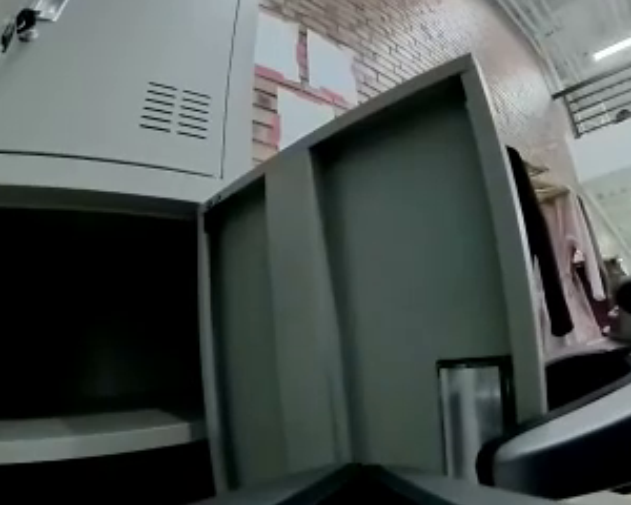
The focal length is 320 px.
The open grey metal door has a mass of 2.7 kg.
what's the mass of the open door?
The open door's mass is 2.7 kg.
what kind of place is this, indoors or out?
It's indoors, in a high-ceilinged room with a brick wall.
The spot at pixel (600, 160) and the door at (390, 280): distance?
14.4 ft
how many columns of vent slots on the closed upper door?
There are two columns of vent slots.
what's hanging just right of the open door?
Clothes are hanging next to the open door, including a dark one and a pink one.
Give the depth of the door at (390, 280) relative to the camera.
0.6 ft
